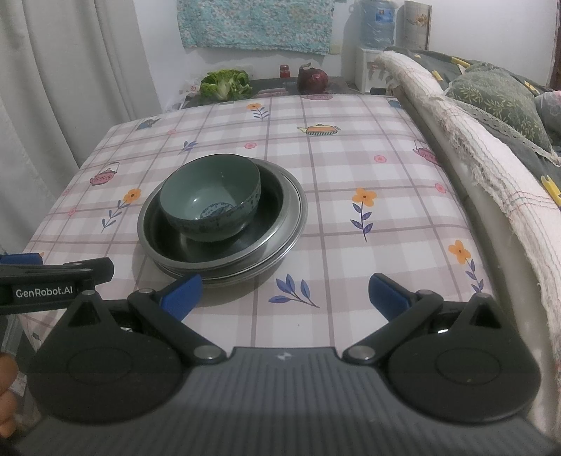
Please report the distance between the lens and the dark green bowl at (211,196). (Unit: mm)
324 millimeters
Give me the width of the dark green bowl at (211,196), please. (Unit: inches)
4.2 inches
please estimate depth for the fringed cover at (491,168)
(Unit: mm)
303 millimeters
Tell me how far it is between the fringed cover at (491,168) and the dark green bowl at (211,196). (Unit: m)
0.411 meters
